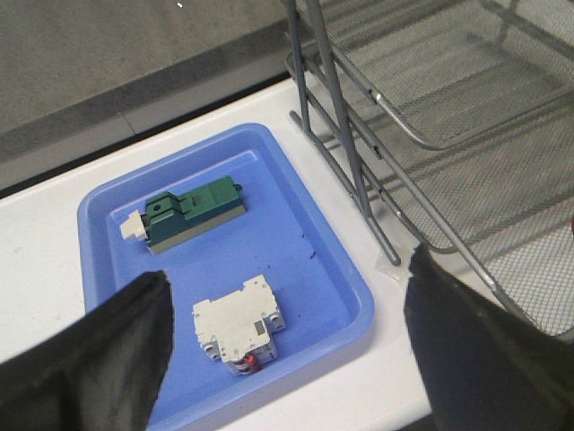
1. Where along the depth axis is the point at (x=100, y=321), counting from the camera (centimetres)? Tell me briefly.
It's 8.3 centimetres away.
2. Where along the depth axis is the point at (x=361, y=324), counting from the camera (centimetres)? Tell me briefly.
It's 37.8 centimetres away.
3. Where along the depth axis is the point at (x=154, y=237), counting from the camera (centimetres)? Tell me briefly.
It's 49.6 centimetres away.
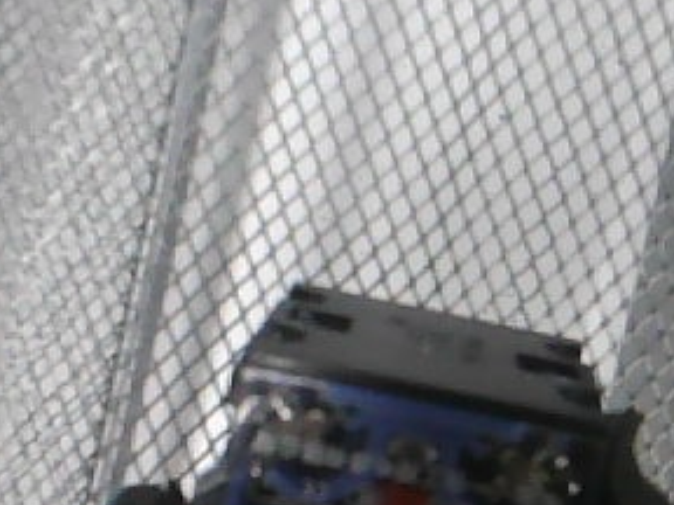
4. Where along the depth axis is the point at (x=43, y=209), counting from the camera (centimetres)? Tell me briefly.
It's 24.2 centimetres away.
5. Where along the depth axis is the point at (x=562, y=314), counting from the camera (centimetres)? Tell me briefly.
It's 23.5 centimetres away.
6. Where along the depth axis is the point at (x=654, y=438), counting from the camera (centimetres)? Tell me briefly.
It's 23.3 centimetres away.
